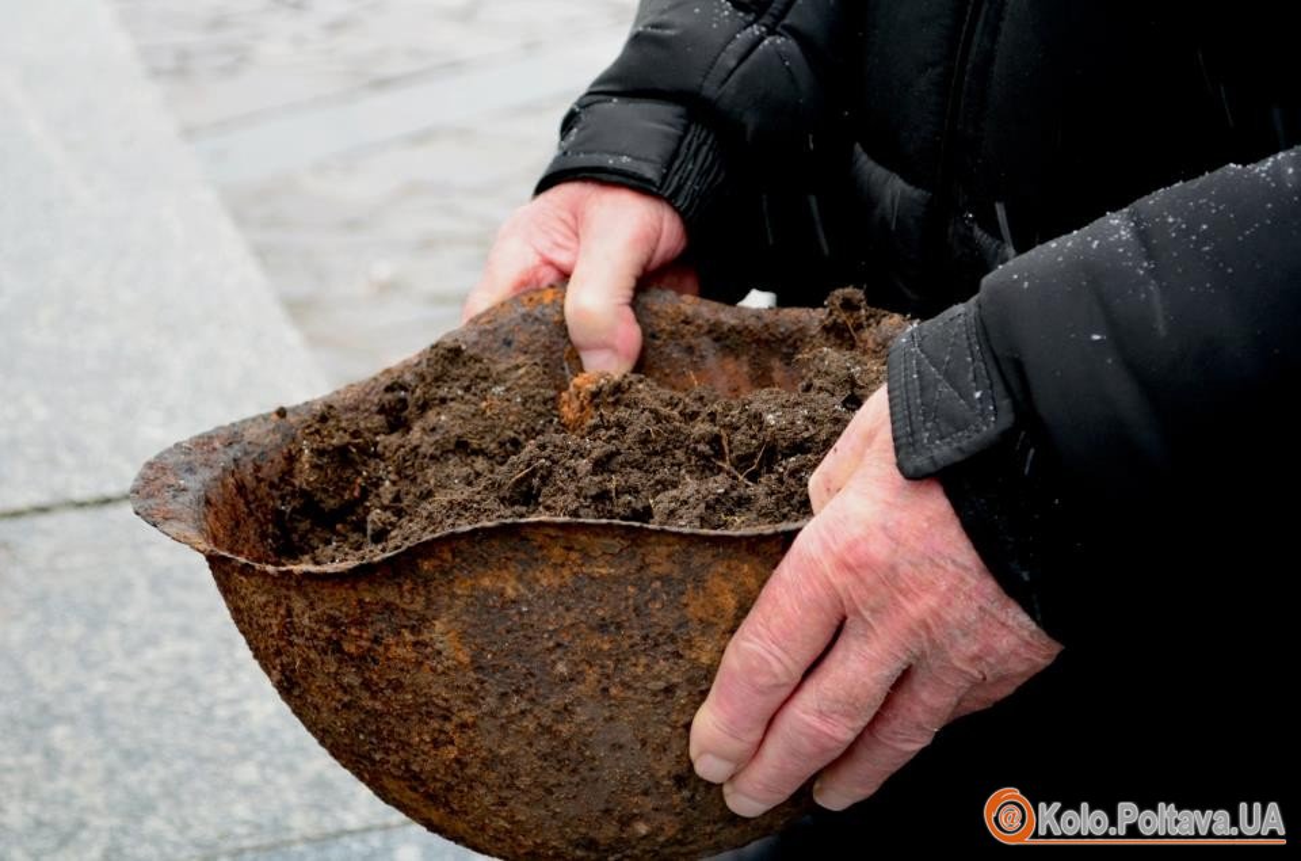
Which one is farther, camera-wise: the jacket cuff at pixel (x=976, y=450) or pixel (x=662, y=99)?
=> Pixel (x=662, y=99)
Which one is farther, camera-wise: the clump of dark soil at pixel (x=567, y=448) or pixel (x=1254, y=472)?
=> The clump of dark soil at pixel (x=567, y=448)
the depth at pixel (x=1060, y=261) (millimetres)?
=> 783 mm
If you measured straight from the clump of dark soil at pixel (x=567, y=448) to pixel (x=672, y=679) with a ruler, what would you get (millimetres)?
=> 114 mm
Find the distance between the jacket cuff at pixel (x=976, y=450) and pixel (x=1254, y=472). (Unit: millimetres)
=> 88 mm
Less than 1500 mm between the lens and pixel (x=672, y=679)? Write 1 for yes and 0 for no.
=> 1
